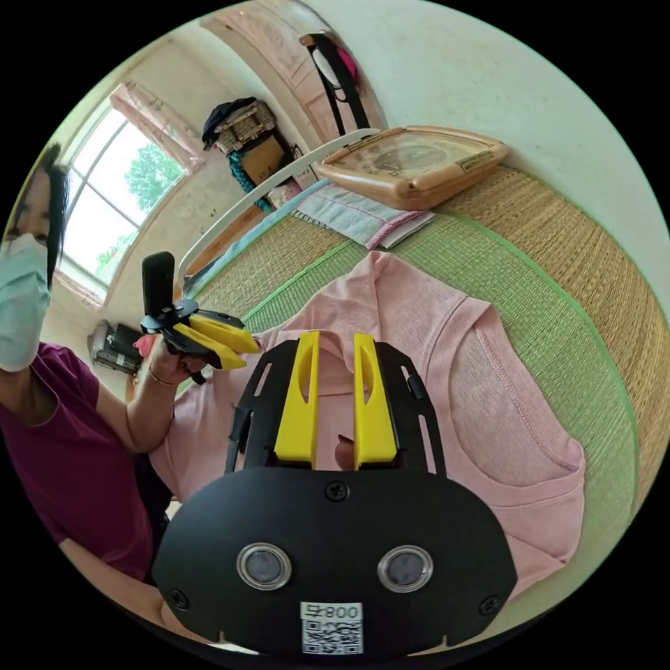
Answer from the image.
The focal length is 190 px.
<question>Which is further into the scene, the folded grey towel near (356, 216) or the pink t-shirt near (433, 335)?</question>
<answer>the folded grey towel</answer>
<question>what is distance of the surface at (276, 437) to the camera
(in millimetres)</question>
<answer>approximately 63 millimetres</answer>
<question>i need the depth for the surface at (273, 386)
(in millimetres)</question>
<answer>approximately 82 millimetres</answer>
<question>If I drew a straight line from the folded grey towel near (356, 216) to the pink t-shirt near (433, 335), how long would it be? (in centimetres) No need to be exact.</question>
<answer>approximately 27 centimetres</answer>
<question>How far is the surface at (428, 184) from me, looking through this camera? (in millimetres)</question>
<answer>approximately 229 millimetres</answer>
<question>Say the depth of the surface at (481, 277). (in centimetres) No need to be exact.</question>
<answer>approximately 22 centimetres</answer>
